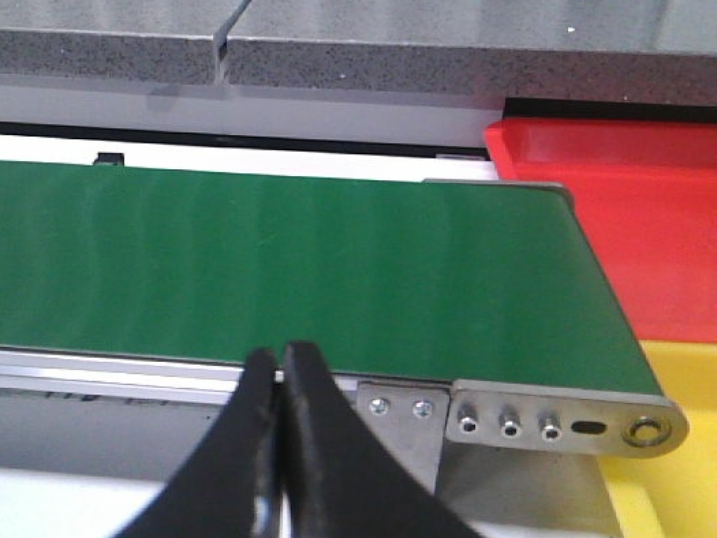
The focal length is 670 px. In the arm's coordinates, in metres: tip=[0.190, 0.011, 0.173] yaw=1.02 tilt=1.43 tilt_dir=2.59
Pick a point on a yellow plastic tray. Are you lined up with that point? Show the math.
Yellow plastic tray: pixel (664, 497)
Where the gripper would land if lowered straight down: below the image
Offset right in the image ≈ 0.162 m
Offset up in the image ≈ 0.108 m
Image right, in the arm's axes = (cos(yaw), sin(yaw)) = (cos(1.02), sin(1.02)) = (0.523, 0.852)
Image up, in the arm's axes = (-sin(yaw), cos(yaw)) = (-0.852, 0.523)
Move = offset right × image right + offset up × image up = 0.162 × (0.523, 0.852) + 0.108 × (-0.852, 0.523) = (-0.007, 0.195) m
Goal = tip + move = (0.190, 0.011) + (-0.007, 0.195) = (0.183, 0.206) m
Distance to move = √((-0.007)² + 0.195²) = 0.195 m
Lined up (within 0.02 m)? 0.195 ≥ 0.02, so no
